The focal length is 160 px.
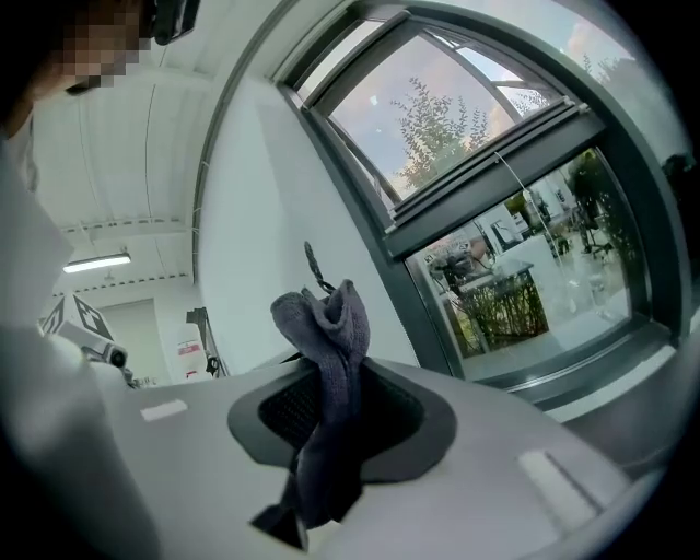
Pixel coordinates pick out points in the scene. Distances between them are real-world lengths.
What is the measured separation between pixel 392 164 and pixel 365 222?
0.25m

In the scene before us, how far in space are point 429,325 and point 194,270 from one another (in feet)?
13.27

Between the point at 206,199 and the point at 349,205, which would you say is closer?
the point at 349,205

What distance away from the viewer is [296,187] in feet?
1.21

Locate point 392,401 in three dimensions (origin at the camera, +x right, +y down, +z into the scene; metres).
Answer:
(0.024, 0.065, 0.071)

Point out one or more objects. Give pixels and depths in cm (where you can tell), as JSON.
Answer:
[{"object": "window", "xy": [513, 220]}, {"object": "cloth", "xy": [327, 327], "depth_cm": 9.4}]

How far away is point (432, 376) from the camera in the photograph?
70 mm

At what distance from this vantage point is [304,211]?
351 mm

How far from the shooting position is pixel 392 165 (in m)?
0.49

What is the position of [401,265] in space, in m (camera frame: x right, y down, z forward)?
(0.177, -0.034, 0.499)

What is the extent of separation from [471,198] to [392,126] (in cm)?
40.6

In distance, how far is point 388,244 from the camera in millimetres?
466

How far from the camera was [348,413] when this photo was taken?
3.47 inches

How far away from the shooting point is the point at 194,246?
83.53 inches

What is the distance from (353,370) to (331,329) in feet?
0.10

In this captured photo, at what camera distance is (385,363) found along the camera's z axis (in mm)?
92

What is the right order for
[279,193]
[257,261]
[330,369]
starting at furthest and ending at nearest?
[257,261] → [279,193] → [330,369]

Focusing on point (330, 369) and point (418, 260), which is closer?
point (330, 369)
